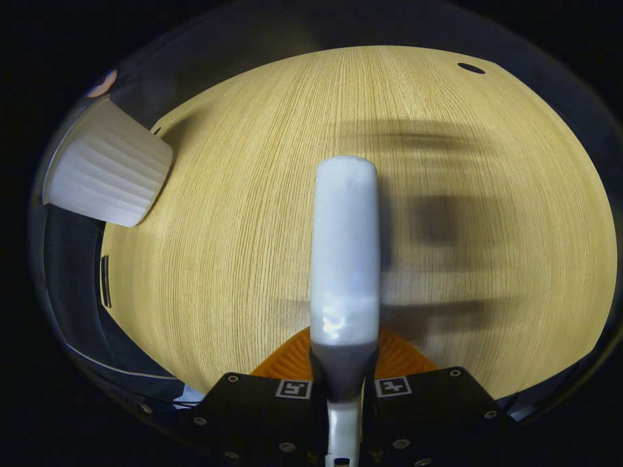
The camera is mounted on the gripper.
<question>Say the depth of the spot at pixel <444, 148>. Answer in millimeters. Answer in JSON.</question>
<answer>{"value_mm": 153}</answer>
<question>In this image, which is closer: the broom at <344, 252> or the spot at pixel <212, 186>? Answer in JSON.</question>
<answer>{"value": "broom at <344, 252>"}</answer>
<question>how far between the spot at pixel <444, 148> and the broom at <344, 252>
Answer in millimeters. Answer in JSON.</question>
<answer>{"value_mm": 154}</answer>
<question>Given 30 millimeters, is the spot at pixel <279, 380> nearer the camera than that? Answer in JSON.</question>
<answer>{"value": false}</answer>
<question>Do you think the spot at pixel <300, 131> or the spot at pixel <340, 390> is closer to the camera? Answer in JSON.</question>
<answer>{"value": "spot at pixel <340, 390>"}</answer>
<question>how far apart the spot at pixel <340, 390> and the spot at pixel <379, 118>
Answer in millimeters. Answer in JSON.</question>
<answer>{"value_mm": 257}</answer>
